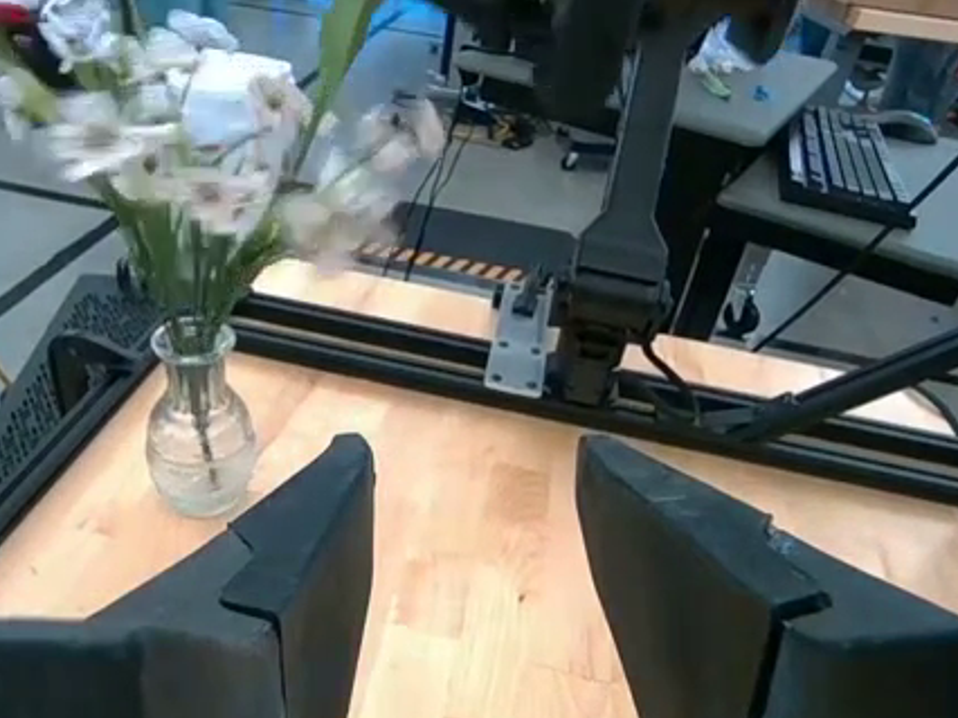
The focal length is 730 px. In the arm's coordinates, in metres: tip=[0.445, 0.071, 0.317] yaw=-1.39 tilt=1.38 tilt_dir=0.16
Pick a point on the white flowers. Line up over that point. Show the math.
White flowers: at (172, 109)
Spot straight below the gripper: below the image
Error right in the image: about -0.119 m
Error up in the image: about 0.249 m
Image right, in the arm's axes = (cos(yaw), sin(yaw)) = (cos(-1.39), sin(-1.39)) = (0.180, -0.984)
Image up, in the arm's axes = (-sin(yaw), cos(yaw)) = (0.984, 0.180)
Move = error right * image right + error up * image up = -0.119 * (0.180, -0.984) + 0.249 * (0.984, 0.180) = (0.224, 0.162) m
Goal = tip + move = (0.445, 0.071) + (0.224, 0.162) = (0.669, 0.233) m
Distance to move = sqrt(0.224^2 + 0.162^2) = 0.276 m
Already lined up (within 0.02 m)? 0.276 >= 0.02, so no
